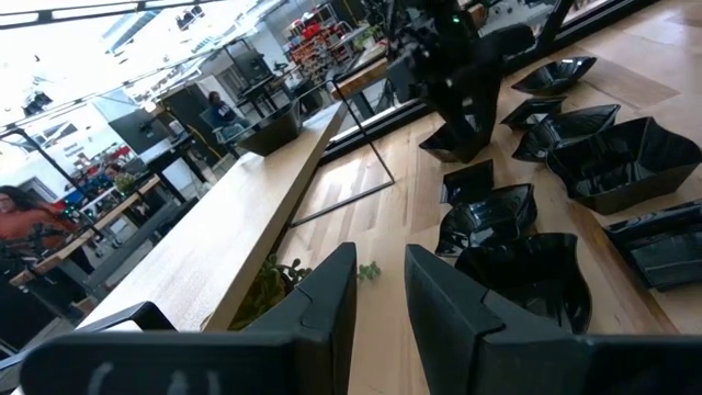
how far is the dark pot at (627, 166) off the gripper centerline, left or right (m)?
My estimate is 0.245 m right.
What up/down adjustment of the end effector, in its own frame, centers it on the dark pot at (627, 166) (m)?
Move the gripper 0.026 m down.
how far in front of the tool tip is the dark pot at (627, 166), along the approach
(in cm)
Estimated 22.4 cm.
